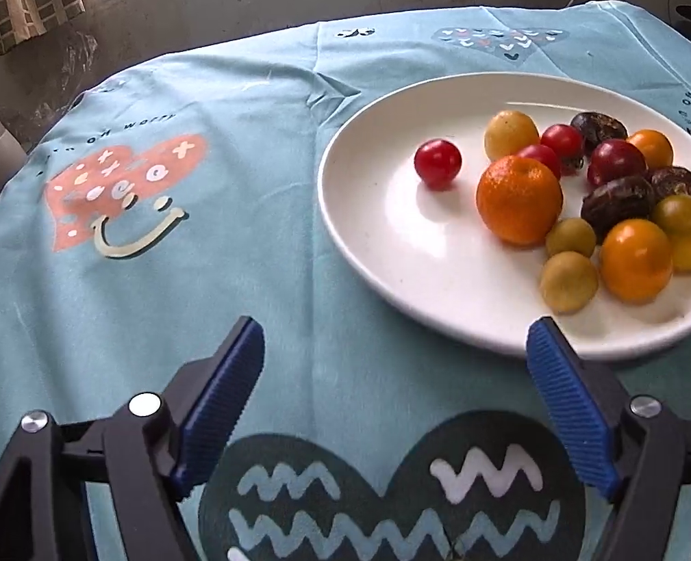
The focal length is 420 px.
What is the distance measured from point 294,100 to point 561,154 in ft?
0.751

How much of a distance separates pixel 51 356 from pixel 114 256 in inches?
3.08

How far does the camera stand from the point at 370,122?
0.268m

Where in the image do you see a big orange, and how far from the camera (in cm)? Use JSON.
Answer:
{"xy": [519, 200], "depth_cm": 18.5}

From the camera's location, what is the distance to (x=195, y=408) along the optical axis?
0.080 metres

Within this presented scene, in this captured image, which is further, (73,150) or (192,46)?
(192,46)

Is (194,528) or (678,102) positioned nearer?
(194,528)

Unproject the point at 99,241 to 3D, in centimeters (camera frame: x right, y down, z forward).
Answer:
(-17.0, -1.9, 25.4)

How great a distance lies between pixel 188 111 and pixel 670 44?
0.571 meters

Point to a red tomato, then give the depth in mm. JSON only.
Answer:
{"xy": [437, 163], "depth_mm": 235}

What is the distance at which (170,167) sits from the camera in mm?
295

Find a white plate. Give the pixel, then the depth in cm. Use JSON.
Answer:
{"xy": [394, 255], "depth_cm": 21.1}

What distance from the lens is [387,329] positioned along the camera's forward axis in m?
0.195

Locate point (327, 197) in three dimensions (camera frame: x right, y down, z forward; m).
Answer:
(-0.009, -0.043, 0.214)

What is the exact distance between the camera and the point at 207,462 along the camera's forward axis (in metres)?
0.080

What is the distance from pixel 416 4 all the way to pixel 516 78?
774mm

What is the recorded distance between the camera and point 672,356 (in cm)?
15.1

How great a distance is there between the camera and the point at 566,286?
0.539ft

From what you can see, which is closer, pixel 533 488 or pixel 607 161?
pixel 533 488

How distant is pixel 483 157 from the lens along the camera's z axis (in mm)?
261

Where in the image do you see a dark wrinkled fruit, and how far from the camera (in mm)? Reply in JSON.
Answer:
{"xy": [618, 207], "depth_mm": 169}
